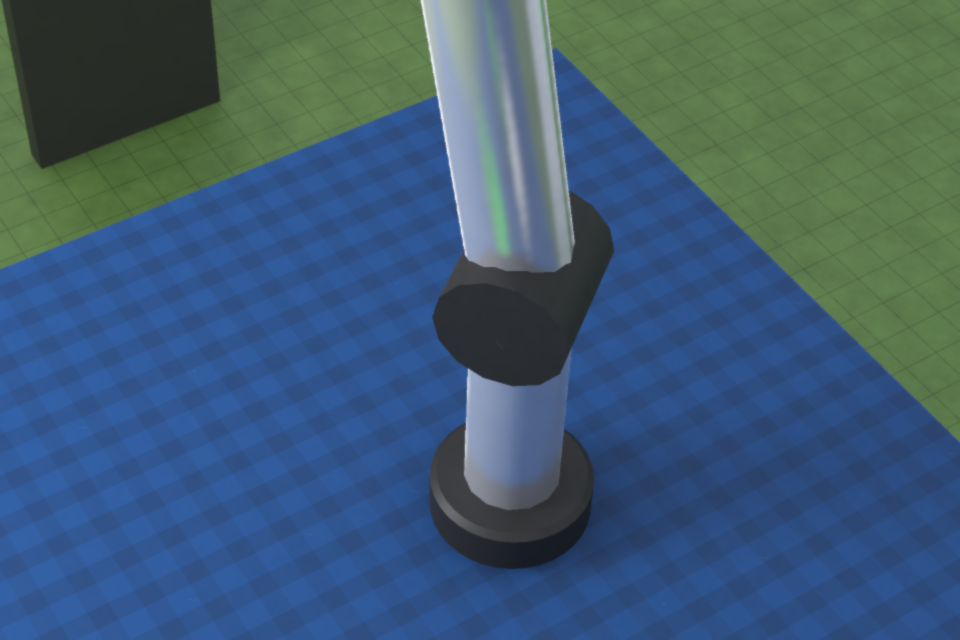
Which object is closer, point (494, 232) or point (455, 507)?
point (494, 232)

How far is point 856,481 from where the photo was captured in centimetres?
120.5

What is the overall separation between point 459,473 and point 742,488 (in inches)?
7.18

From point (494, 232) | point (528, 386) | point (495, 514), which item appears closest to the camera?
point (494, 232)

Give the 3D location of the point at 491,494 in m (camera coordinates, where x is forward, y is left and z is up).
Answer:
(1.133, -0.007, -0.103)

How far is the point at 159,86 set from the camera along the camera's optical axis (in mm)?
2740

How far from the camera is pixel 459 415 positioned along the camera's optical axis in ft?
4.043

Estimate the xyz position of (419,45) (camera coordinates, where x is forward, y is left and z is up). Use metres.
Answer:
(2.933, 0.093, 0.421)

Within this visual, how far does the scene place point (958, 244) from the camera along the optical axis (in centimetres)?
267.4

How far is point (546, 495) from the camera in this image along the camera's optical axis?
114.1 centimetres

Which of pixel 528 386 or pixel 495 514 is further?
pixel 495 514

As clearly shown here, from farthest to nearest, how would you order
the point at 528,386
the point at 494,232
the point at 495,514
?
the point at 495,514 → the point at 528,386 → the point at 494,232

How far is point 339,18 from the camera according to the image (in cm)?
297.1

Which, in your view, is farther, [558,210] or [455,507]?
[455,507]

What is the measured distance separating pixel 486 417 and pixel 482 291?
0.118 meters

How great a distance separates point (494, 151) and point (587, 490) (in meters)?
0.290

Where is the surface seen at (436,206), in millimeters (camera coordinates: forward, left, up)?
(1362, 31, 81)

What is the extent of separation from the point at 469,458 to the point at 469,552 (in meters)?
0.059

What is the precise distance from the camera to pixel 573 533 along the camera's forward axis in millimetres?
1149

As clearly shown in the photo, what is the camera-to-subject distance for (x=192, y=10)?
268.2cm

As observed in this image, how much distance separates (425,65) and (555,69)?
145.3cm

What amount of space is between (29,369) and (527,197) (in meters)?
0.440

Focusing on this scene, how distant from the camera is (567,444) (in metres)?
1.174
